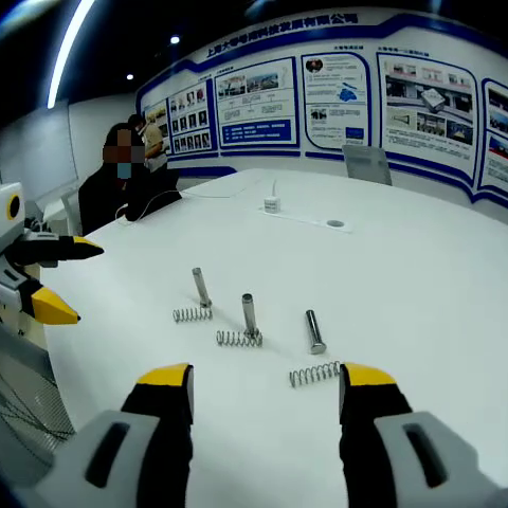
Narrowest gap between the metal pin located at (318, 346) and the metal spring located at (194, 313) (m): 0.121
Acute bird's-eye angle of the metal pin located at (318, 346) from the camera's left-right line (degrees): 87
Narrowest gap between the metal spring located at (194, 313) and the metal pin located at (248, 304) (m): 0.057
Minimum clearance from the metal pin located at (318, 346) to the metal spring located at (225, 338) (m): 0.053
